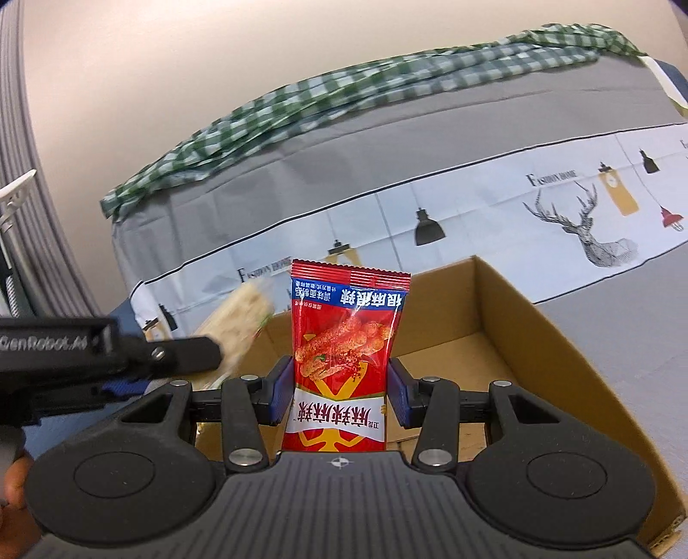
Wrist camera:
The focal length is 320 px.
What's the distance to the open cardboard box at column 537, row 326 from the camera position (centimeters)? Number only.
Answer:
22.0
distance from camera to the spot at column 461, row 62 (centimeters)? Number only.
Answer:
52.3
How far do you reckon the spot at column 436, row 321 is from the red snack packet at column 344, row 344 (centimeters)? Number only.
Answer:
26.7
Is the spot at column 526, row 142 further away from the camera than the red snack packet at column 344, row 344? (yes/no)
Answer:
Yes
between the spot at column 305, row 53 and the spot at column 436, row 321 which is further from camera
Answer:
spot at column 305, row 53
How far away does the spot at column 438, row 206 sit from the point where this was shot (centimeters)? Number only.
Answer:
56.2
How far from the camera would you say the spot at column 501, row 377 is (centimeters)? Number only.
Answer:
29.5
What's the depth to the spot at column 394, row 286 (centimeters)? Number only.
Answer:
14.0
